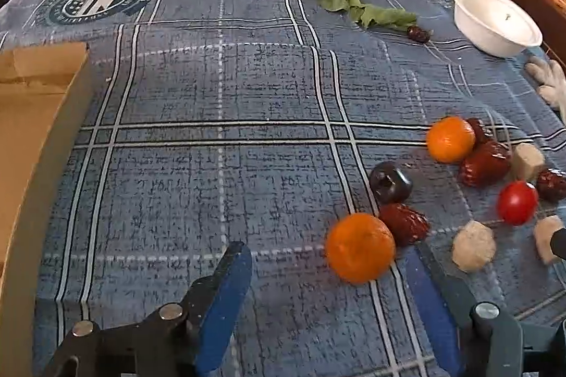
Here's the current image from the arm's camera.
1. The red tomato at (x=517, y=204) is where the orange at (x=360, y=249) has to end up. Which way does it move, left or right? Return JSON.
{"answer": "right"}
2. Quick check: is the orange at (x=360, y=249) more than 2.1 in wide? Return JSON.
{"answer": false}
